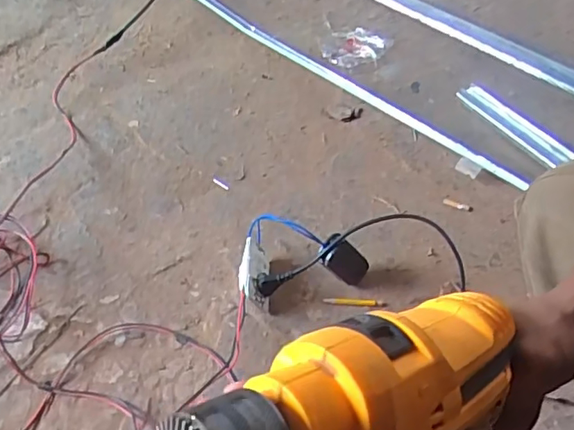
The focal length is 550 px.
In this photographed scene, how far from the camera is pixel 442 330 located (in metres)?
0.28

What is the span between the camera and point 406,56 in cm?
125.4

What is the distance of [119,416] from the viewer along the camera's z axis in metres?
0.75

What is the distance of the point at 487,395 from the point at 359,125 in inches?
34.74

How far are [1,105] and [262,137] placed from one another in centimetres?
59.7

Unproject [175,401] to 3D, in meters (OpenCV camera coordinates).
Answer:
(-0.152, 0.256, 0.755)

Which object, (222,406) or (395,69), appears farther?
(395,69)

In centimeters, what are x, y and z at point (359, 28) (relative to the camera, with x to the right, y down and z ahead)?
(17.3, -44.9, 132.0)

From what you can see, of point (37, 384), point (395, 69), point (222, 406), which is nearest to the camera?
point (222, 406)

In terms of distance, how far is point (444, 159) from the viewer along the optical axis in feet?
3.37

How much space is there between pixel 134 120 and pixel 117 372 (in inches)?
22.01

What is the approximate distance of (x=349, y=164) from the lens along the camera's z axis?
41.20 inches

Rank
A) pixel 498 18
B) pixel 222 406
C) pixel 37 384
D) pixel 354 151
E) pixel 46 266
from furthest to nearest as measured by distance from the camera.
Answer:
1. pixel 498 18
2. pixel 354 151
3. pixel 46 266
4. pixel 37 384
5. pixel 222 406

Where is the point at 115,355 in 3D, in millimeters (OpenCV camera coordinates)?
(-252, 207, 813)

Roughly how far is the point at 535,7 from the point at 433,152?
62.0cm

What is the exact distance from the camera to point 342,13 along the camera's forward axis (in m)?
1.37

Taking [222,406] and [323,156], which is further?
[323,156]

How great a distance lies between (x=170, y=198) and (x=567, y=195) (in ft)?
2.34

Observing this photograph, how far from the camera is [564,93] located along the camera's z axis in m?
1.12

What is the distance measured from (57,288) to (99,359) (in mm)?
156

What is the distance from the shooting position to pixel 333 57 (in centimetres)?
124.4

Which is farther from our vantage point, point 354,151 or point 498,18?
point 498,18

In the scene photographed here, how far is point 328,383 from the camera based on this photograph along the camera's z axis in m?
0.21
